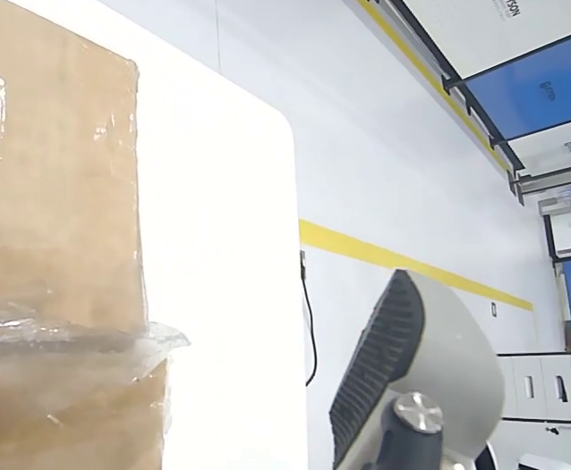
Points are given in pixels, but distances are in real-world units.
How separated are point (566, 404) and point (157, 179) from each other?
280.6 centimetres

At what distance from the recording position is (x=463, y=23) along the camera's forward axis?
10.416ft

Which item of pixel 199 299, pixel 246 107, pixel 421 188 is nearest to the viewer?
pixel 199 299

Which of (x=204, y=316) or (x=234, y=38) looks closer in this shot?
(x=204, y=316)

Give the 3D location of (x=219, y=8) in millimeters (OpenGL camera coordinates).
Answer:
(-236, 800, -1554)

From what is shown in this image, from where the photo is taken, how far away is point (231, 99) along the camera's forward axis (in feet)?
1.675

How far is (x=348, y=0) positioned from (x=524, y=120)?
9.034 ft

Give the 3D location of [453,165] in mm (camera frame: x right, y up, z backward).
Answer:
(1181, 466, -3454)

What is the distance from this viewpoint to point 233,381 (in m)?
0.436

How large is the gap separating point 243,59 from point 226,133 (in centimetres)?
123.8

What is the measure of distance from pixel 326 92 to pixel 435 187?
128.9cm

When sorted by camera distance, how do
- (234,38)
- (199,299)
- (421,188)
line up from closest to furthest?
1. (199,299)
2. (234,38)
3. (421,188)

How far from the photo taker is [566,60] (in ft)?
11.975

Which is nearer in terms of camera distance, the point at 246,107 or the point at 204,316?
the point at 204,316

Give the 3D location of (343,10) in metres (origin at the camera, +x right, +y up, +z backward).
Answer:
(0.291, 1.160, -2.405)

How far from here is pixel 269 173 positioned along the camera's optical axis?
54.7cm

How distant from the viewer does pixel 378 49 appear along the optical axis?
2678mm

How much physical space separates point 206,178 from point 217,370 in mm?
198

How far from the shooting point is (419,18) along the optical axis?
308.5 centimetres

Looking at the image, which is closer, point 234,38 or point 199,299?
point 199,299

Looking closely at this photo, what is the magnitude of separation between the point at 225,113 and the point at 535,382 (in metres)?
2.763

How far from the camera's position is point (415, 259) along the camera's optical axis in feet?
8.372

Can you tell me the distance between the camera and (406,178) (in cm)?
267.1
